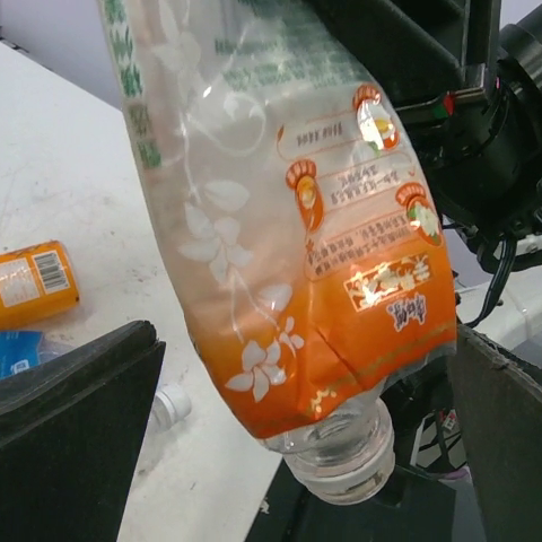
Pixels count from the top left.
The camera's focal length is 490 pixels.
Quick one: depth of the bottle at <11, 290>, in meters? Just the number.
Answer: 0.391
For the bottle at <11, 290>, what's the left/right correction for the gripper, in meters? Just the number. Use signs: + is right.
Answer: -0.243
